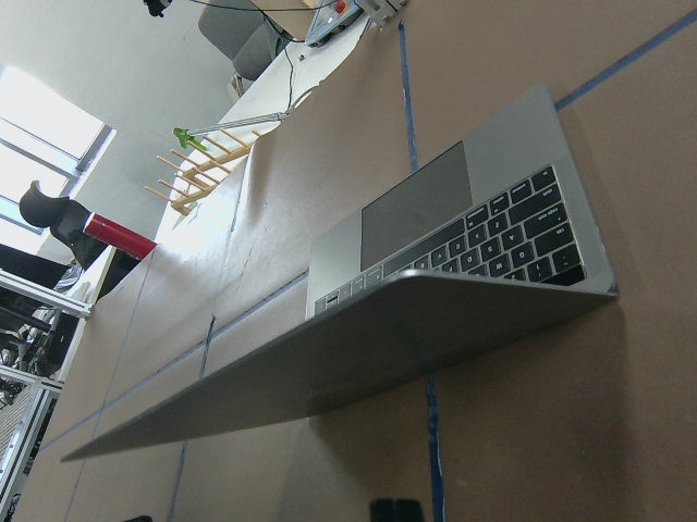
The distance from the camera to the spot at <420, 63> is 0.619 meters.
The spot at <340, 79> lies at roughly 0.793 meters from the camera.
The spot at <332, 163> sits 0.681 meters from the camera.
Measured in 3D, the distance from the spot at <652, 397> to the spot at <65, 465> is 1.072 meters.
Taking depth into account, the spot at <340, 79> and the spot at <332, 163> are 0.191 meters apart.
